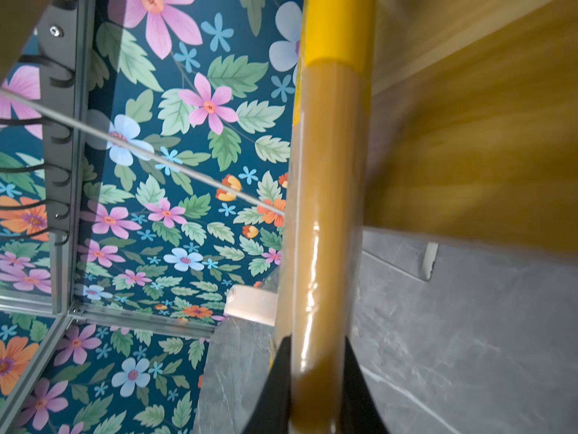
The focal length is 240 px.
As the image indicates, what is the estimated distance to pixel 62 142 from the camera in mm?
334

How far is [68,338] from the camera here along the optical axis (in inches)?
28.57

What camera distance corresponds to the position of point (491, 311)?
185 millimetres

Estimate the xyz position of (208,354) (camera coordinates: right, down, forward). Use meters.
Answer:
(-0.241, 0.395, 0.786)

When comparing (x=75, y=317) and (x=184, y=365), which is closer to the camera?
(x=75, y=317)

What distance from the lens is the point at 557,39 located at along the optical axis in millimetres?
63

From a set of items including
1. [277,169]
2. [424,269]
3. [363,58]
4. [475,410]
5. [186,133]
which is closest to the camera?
[363,58]

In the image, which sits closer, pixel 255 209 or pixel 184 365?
pixel 255 209

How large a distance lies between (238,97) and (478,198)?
0.325 meters

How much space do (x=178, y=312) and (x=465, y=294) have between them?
806mm

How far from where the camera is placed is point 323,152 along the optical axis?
0.064 m

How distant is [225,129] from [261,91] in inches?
3.09

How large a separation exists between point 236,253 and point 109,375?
19.95 inches

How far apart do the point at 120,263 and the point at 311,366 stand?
67.3cm

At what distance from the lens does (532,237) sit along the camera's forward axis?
0.056 meters

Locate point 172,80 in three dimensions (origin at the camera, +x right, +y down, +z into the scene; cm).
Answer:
(-14.6, -16.4, 32.0)

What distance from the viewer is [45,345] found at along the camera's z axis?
0.681 m

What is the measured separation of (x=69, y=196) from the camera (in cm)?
40.7

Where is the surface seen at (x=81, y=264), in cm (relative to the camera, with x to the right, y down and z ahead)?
(-46.4, 9.8, 60.4)

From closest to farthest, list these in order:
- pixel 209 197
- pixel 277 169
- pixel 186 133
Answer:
1. pixel 186 133
2. pixel 277 169
3. pixel 209 197

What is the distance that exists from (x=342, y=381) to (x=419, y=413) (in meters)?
0.215

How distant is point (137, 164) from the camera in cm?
41.3

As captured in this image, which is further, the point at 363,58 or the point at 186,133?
the point at 186,133
